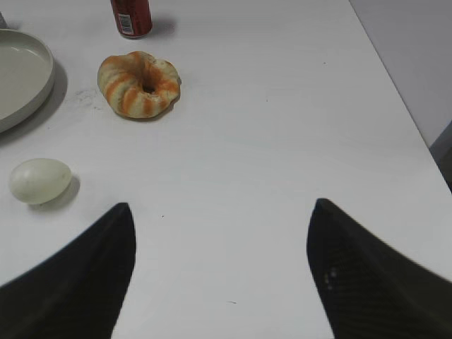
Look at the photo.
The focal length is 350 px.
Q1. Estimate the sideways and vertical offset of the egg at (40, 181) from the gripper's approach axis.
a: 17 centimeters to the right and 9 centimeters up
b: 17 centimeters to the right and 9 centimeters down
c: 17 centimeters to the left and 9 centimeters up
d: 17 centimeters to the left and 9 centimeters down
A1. d: 17 centimeters to the left and 9 centimeters down

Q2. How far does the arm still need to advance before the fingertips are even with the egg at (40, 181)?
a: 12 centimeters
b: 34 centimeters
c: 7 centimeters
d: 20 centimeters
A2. d: 20 centimeters

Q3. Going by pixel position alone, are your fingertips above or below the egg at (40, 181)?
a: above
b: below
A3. b: below

